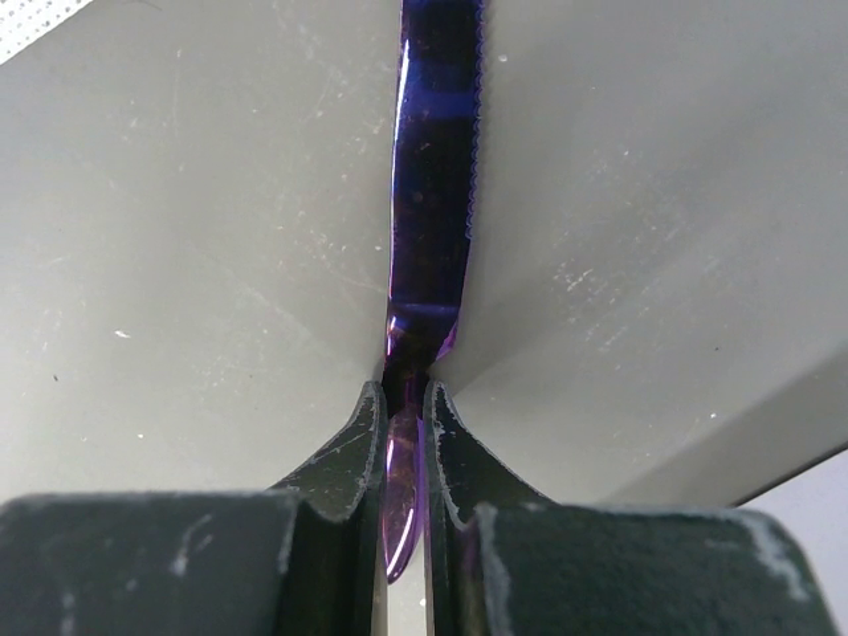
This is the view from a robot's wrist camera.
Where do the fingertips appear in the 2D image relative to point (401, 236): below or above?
Below.
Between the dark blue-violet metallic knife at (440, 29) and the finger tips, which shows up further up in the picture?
The dark blue-violet metallic knife at (440, 29).
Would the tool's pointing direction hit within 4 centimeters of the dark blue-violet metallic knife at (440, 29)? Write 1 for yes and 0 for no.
0
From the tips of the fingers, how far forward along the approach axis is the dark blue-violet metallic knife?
3.3 centimeters.
